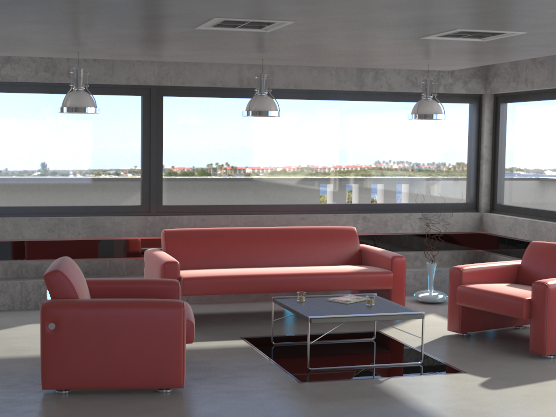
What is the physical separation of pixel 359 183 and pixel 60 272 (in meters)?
5.41

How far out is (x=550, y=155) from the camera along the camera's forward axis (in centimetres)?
1043

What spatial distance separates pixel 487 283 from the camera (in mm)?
8665

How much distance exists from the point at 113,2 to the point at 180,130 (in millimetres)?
5059

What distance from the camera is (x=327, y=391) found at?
6.55 meters

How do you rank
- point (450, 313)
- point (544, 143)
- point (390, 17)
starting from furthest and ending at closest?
point (544, 143) → point (450, 313) → point (390, 17)

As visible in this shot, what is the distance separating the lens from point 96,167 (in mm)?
10004

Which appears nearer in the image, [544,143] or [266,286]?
[266,286]

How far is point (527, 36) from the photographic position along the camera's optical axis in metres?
6.88

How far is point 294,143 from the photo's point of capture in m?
10.7

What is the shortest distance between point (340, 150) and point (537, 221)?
2422 millimetres

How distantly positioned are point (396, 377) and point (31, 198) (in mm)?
4841

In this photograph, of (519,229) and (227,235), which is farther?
(519,229)

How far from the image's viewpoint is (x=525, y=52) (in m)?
8.06

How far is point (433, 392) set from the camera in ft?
21.7

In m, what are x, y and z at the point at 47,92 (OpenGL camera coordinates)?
(-2.56, 1.29, -9.72)

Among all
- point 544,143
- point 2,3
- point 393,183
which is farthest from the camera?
point 393,183

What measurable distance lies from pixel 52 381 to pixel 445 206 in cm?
650

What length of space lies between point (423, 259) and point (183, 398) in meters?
5.61

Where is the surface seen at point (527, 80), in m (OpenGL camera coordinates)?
(2.87, 1.48, -10.51)

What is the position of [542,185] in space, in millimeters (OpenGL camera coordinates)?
(3062, 266, -10570)

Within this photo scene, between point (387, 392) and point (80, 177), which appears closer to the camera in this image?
point (387, 392)

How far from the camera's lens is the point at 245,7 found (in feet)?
17.8
